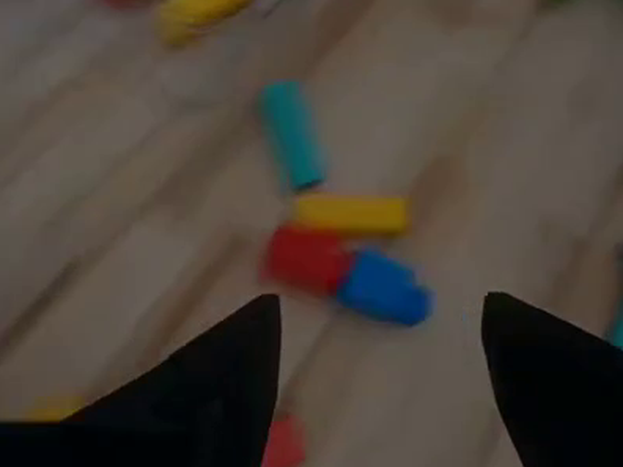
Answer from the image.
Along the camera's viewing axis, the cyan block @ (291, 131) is 13.6 inches out.
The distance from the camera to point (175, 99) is 13.8 inches.
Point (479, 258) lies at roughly 14.3 inches from the camera.
